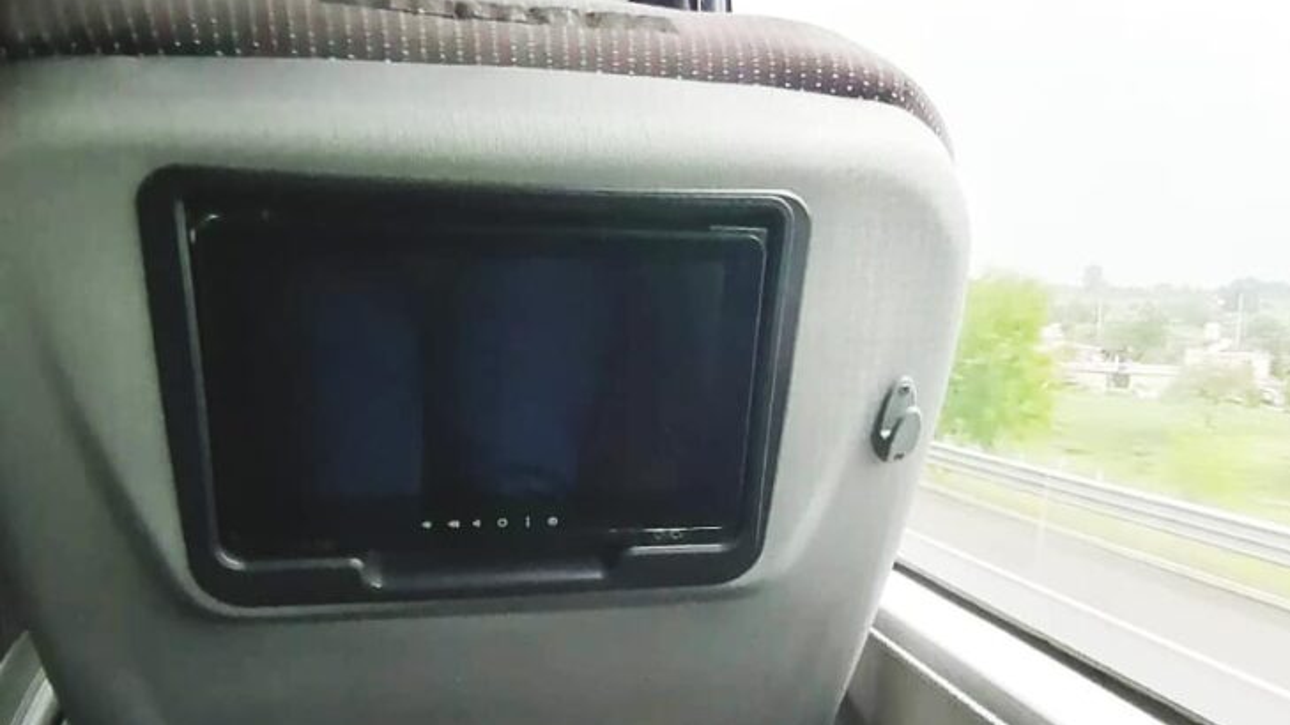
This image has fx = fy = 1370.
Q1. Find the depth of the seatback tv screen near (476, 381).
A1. Roughly 0.639 metres

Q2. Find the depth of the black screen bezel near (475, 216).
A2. Roughly 0.591 metres

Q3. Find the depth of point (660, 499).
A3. Roughly 0.690 metres

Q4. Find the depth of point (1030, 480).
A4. Roughly 1.051 metres

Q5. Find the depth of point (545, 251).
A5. Roughly 0.611 metres

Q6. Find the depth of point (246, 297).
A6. Roughly 0.591 metres

